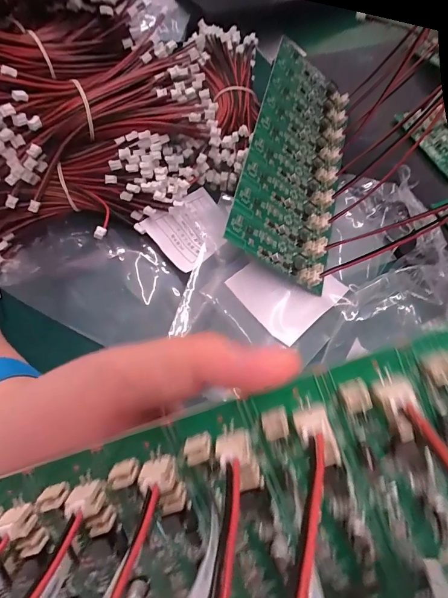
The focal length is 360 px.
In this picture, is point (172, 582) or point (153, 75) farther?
point (153, 75)

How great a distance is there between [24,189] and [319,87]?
0.783ft

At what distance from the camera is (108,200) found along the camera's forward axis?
24.2cm

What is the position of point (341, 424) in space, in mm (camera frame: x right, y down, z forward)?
(32, 34, 98)

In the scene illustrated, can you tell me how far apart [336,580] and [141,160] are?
0.235 metres

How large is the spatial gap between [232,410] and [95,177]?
0.654 ft

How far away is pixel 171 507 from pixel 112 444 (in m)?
0.024

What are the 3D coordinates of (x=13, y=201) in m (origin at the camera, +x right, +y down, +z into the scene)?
(-0.130, -0.060, 0.222)

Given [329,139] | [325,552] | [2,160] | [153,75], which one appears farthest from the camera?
[329,139]

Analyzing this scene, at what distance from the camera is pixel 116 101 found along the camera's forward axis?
0.789 feet

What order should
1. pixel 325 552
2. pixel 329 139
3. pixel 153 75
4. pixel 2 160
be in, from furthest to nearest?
pixel 329 139 → pixel 153 75 → pixel 2 160 → pixel 325 552

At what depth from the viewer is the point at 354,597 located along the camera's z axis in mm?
103

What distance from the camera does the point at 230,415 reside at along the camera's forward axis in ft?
0.327

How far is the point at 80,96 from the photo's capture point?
8.88 inches

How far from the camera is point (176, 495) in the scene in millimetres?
99

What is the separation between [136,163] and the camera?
235mm

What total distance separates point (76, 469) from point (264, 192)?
189 millimetres

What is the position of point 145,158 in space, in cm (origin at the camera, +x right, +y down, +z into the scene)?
(-5.2, -9.3, 23.7)

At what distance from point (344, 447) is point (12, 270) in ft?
0.816

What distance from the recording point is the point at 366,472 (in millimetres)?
99

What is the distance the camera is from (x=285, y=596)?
0.348 feet

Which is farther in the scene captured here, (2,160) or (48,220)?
(48,220)

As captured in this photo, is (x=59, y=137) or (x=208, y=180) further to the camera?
(x=208, y=180)
